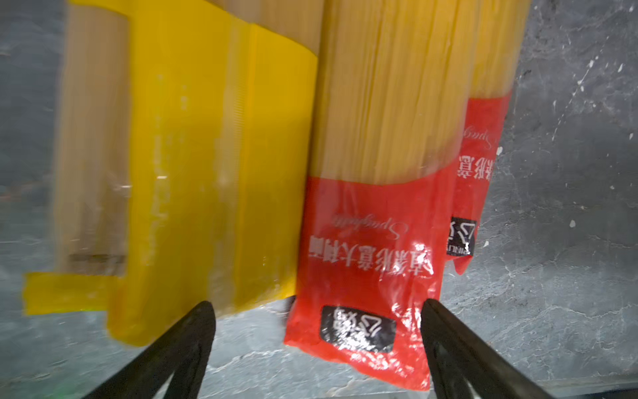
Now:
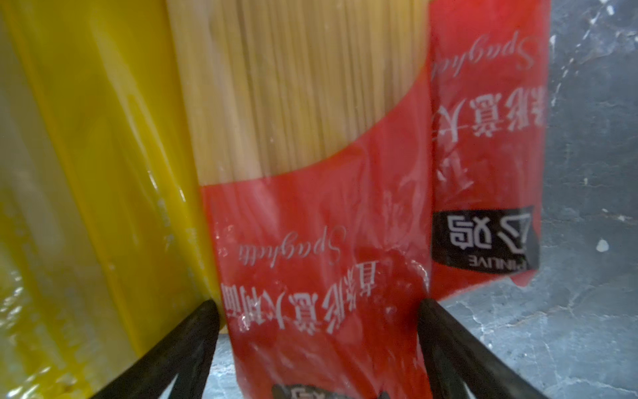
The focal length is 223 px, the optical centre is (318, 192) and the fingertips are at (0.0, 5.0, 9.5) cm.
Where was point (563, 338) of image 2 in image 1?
[550, 280]
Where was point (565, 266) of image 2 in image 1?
[553, 235]
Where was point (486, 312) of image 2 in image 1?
[512, 264]
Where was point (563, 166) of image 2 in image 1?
[555, 176]
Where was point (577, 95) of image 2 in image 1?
[564, 135]
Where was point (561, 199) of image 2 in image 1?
[554, 195]
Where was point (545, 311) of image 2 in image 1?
[542, 263]
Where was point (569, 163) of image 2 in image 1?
[559, 174]
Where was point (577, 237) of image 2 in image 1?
[560, 218]
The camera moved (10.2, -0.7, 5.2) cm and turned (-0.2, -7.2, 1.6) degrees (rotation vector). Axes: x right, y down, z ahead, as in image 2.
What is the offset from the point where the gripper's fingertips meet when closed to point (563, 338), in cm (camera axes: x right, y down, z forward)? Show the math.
In image 1: (550, 280)
Lens distortion: small
Without the rotation = (550, 280) rotated by (0.2, 7.2, -1.6) degrees = (620, 285)
Shift in x = 620 − 563 = 57 px
Pixels from centre = 620 − 318 = 302 px
Depth = (focal length × move right − pixels from centre × move ahead) / shift = (223 × 10.2 − 302 × 5.2) / 57 = (2274.6 − 1570.4) / 57 = 704.2 / 57 = 12.4 cm
Right of the camera ≈ 13.6 cm
Down from the camera ≈ 7.7 cm
From the fingertips = (right, down, depth) − fingertips = (13.6, 7.7, 12.4) − (0.0, 5.0, 9.5) = (13.6, 2.7, 2.9) cm
Between the fingers? no
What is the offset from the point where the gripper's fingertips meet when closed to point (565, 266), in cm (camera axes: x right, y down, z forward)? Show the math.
In image 1: (553, 235)
Lens distortion: small
Without the rotation = (553, 235) rotated by (0.2, 7.2, -1.6) degrees = (623, 233)
Shift in x = 623 − 565 = 58 px
Pixels from centre = 623 − 318 = 305 px
Depth = (focal length × move right − pixels from centre × move ahead) / shift = (223 × 10.2 − 305 × 5.2) / 58 = (2274.6 − 1586) / 58 = 688.6 / 58 = 11.9 cm
Right of the camera ≈ 13.2 cm
Down from the camera ≈ 3.8 cm
From the fingertips = (right, down, depth) − fingertips = (13.2, 3.8, 11.9) − (0.0, 5.0, 9.5) = (13.2, -1.2, 2.4) cm
Between the fingers? no
